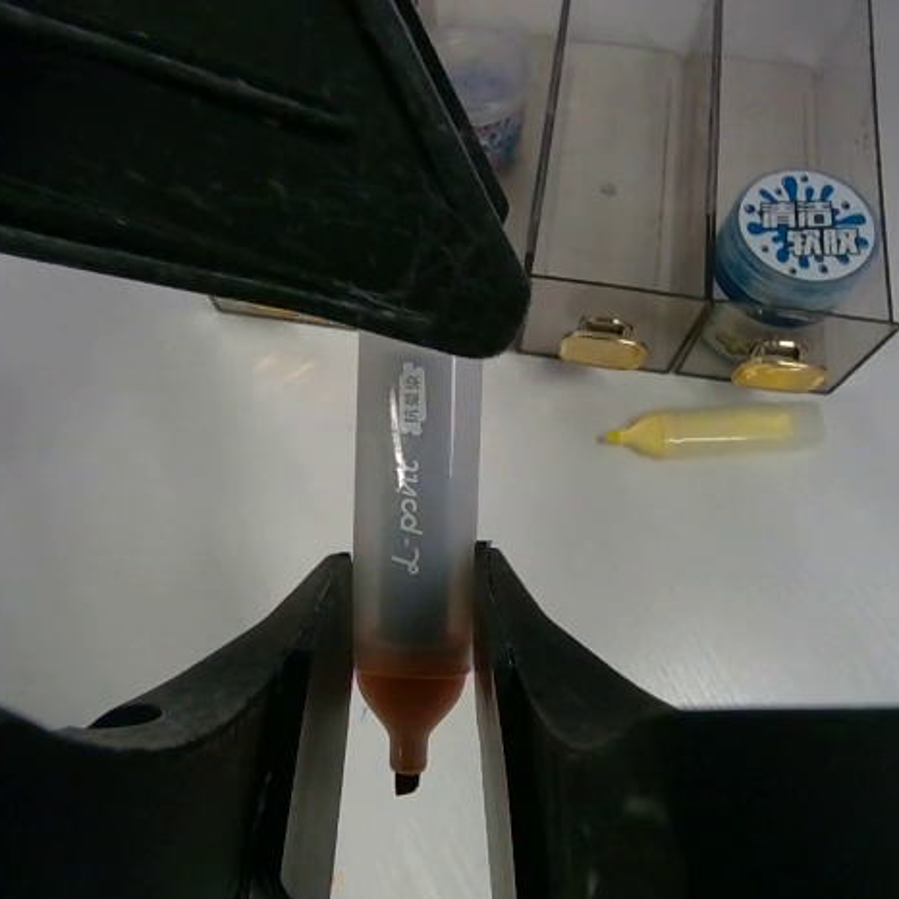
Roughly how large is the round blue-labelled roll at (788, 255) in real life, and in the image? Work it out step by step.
True span: about 7.3 cm
Edges: (749, 314), (838, 181)
Apparent span = sqrt((838 - 749)^2 + (314 - 181)^2) = 160 px
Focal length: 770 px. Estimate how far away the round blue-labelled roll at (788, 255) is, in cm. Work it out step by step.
Distance = focal length * true span / apparent span = 770 * 7.3 / 160 = 35.1 cm
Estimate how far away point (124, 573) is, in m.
0.35
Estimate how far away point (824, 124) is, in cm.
42.4
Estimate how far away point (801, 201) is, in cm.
33.0
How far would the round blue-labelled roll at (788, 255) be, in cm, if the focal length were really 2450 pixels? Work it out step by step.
Distance = focal length * true span / apparent span = 2450 * 7.3 / 160 = 111.8 cm
